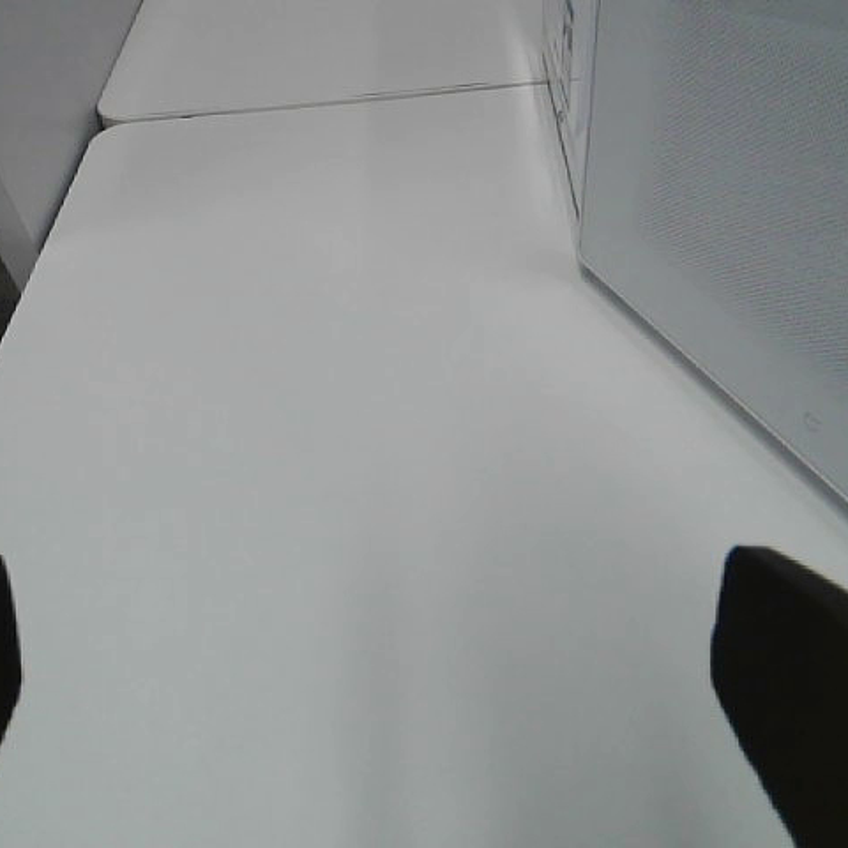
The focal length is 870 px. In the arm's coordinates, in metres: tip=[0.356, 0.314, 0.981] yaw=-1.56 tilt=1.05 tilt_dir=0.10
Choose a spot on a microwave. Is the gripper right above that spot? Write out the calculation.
Microwave: pixel (749, 140)
Going straight down, the gripper lands: below the image
Offset right in the image: about 0.144 m
Offset up in the image: about 0.253 m
Image right, in the arm's axes = (cos(yaw), sin(yaw)) = (cos(-1.56), sin(-1.56)) = (0.011, -1.000)
Image up, in the arm's axes = (-sin(yaw), cos(yaw)) = (1.000, 0.011)
Move = offset right * image right + offset up * image up = 0.144 * (0.011, -1.000) + 0.253 * (1.000, 0.011) = (0.255, -0.141) m
Target = tip + move = (0.356, 0.314) + (0.255, -0.141) = (0.611, 0.173) m
Length of the move = sqrt(0.255^2 + (-0.141)^2) = 0.291 m
Lined up (within 0.02 m)? 0.291 >= 0.02, so no
